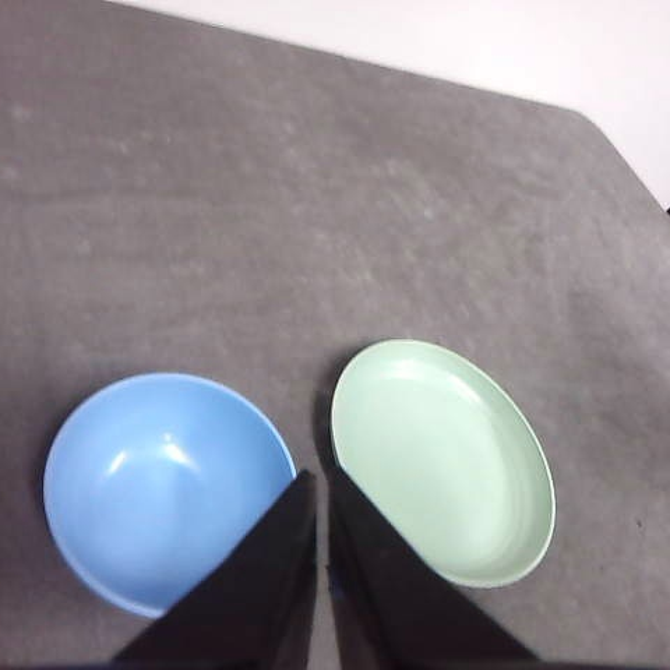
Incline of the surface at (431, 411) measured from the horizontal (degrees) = 3 degrees
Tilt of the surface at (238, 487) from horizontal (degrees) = 45 degrees
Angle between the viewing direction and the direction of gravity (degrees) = 46 degrees
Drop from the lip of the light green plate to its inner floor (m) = 0.018 metres
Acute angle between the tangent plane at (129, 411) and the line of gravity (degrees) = 25 degrees
